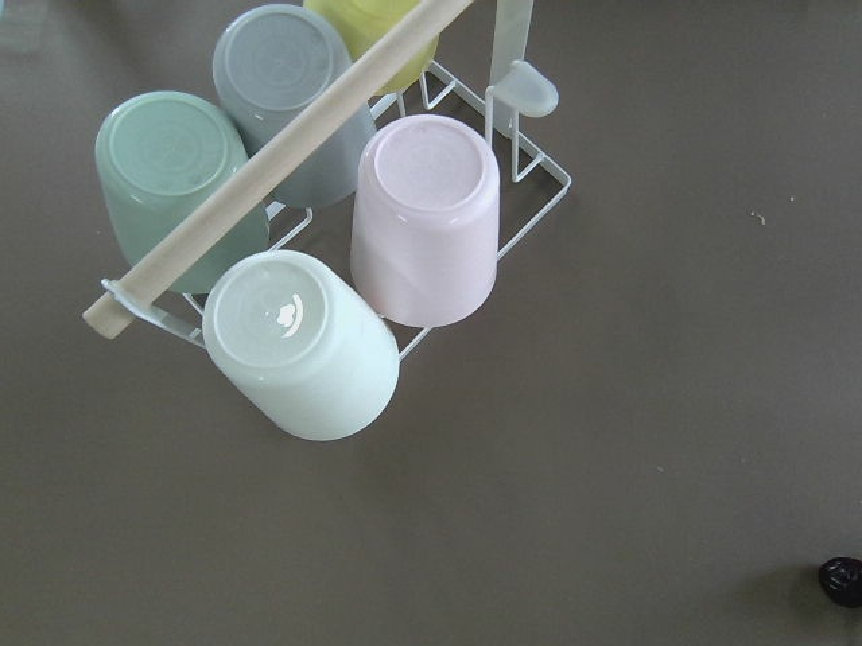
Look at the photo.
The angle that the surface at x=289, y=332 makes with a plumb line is 86 degrees.
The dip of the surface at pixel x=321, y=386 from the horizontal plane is 71 degrees.
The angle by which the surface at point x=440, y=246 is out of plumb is 26 degrees.
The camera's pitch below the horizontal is 80 degrees.
